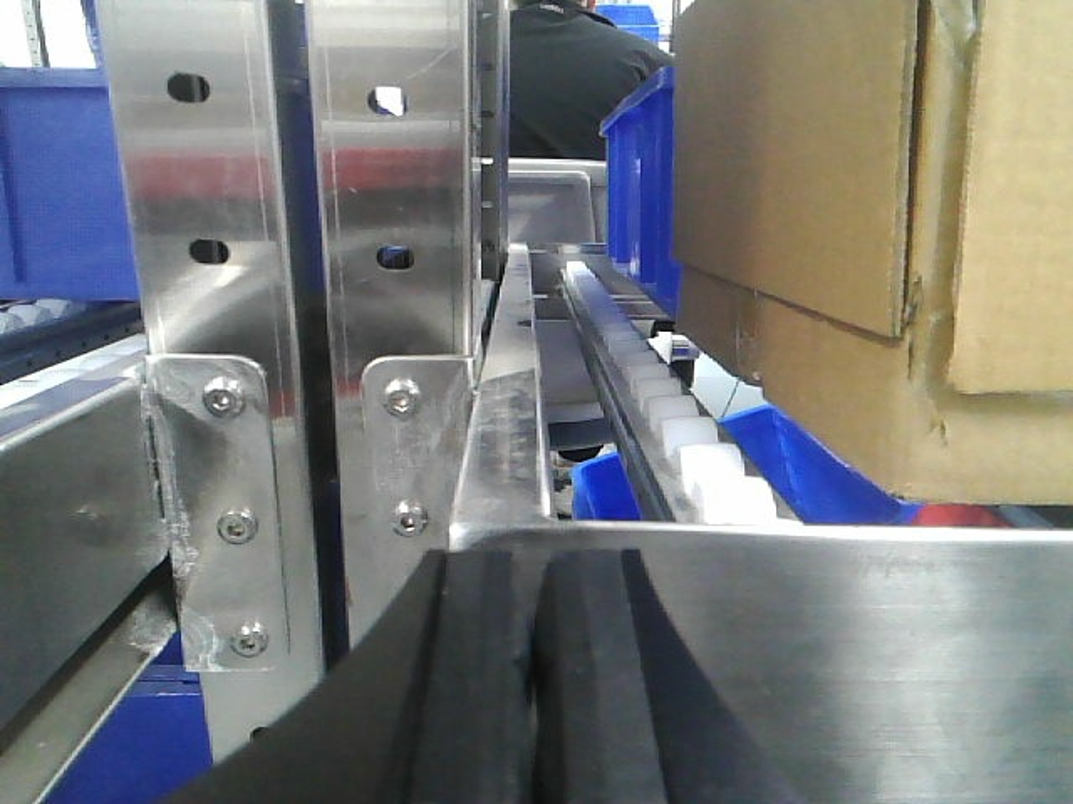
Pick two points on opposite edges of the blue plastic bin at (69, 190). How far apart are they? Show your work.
True span ≈ 17.7 cm
Opposite edges: (69, 69), (69, 297)
Apparent span = 297 − 69 = 228 px
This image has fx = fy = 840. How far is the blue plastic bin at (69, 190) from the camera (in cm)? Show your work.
Distance = focal length × true span / apparent span = 840 × 17.7 / 228 = 65.2 cm
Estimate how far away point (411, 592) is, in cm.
9.6
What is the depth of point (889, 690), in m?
0.171
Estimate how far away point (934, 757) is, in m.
0.177
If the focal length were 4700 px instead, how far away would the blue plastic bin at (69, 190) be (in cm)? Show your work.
Distance = focal length × true span / apparent span = 4700 × 17.7 / 228 = 364.9 cm
